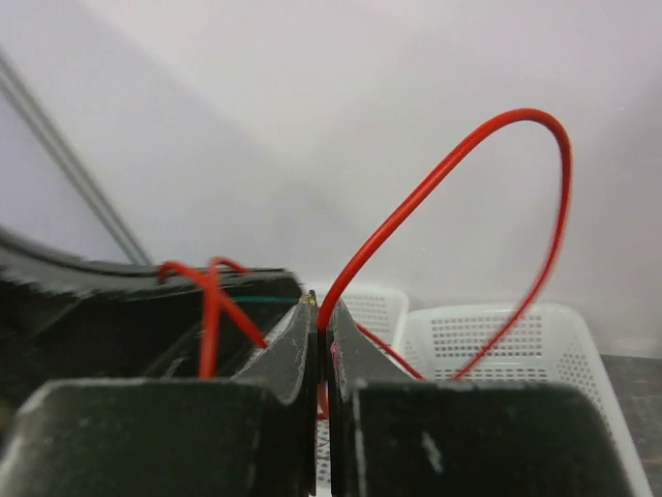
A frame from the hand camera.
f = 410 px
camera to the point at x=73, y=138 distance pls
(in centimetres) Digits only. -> 71.3
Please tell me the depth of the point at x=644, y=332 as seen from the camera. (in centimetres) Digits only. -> 60.8
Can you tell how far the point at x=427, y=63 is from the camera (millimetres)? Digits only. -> 456
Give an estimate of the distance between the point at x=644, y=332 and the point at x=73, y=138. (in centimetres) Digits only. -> 99.6
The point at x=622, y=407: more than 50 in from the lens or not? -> No.
